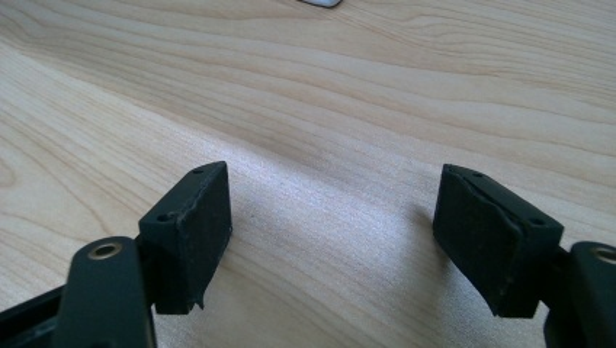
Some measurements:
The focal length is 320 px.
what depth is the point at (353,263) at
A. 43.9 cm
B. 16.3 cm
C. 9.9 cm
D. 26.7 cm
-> C.
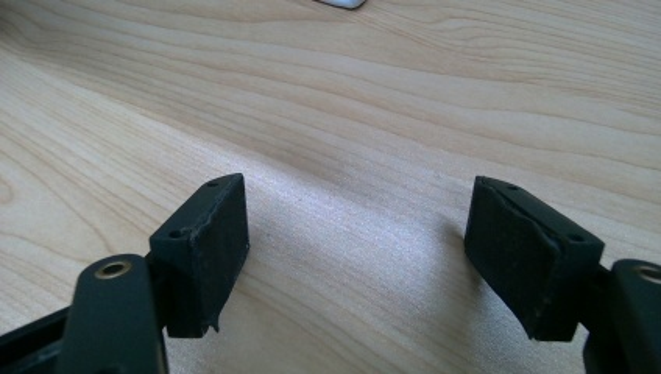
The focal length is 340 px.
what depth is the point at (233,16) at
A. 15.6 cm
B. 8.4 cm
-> A.
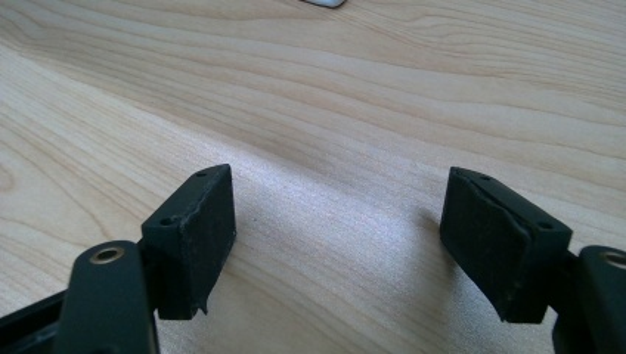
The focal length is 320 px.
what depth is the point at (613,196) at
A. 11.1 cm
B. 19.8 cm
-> A.
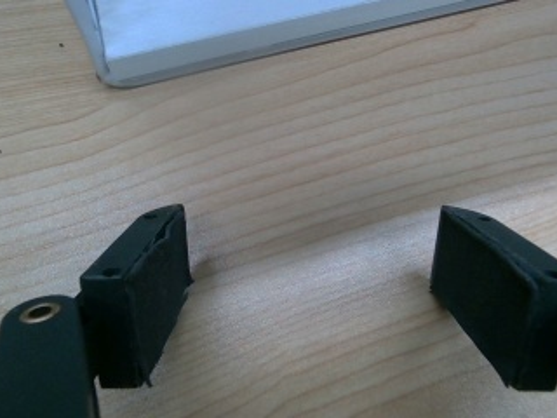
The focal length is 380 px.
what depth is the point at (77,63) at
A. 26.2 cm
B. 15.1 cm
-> B.
